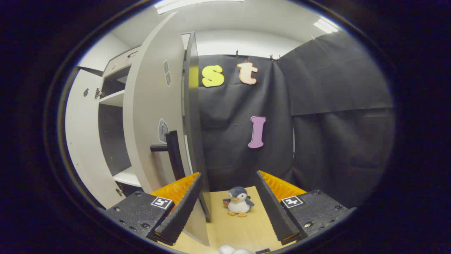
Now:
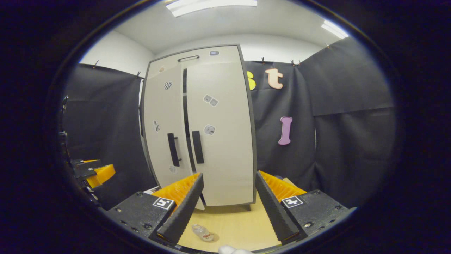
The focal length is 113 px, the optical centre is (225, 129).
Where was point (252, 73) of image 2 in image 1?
[221, 67]
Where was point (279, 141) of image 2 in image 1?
[250, 144]
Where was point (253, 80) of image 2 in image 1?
[221, 74]
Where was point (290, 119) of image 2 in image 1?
[263, 119]
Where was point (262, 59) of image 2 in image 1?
[236, 52]
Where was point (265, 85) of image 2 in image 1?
[235, 81]
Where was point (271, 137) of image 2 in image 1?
[240, 138]
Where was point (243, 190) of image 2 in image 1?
hidden
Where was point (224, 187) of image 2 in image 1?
hidden
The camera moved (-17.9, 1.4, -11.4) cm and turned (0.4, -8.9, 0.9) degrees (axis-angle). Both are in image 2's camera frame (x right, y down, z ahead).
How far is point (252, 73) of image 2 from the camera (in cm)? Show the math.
Same point in image 1: (221, 67)
Lens distortion: too large to triangulate
Estimated depth ≈ 101.2 cm
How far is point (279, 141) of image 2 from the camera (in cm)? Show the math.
Same point in image 1: (250, 144)
Lens distortion: too large to triangulate
Estimated depth ≈ 103.6 cm
